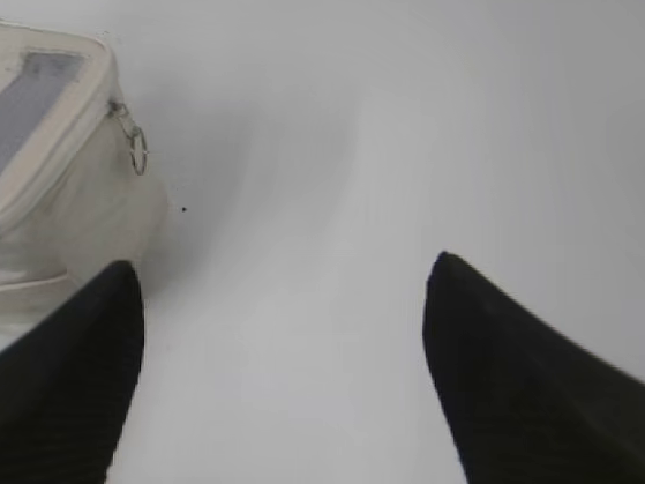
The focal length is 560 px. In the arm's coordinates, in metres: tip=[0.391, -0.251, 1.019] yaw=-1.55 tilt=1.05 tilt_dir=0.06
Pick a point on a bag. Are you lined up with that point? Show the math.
Bag: at (24, 195)
Spot straight below the gripper: (312, 480)
Gap right in the picture ≈ -0.122 m
Gap up in the picture ≈ 0.099 m
Picture right, in the arm's axes = (cos(yaw), sin(yaw)) = (cos(-1.55), sin(-1.55)) = (0.021, -1.000)
Picture up, in the arm's axes = (-sin(yaw), cos(yaw)) = (1.000, 0.021)
Move = gap right × picture right + gap up × picture up = -0.122 × (0.021, -1.000) + 0.099 × (1.000, 0.021) = (0.096, 0.124) m
Goal = tip + move = (0.391, -0.251) + (0.096, 0.124) = (0.487, -0.127) m
Distance to move = √(0.096² + 0.124²) = 0.157 m
Lined up (within 0.02 m)? 0.157 ≥ 0.02, so no
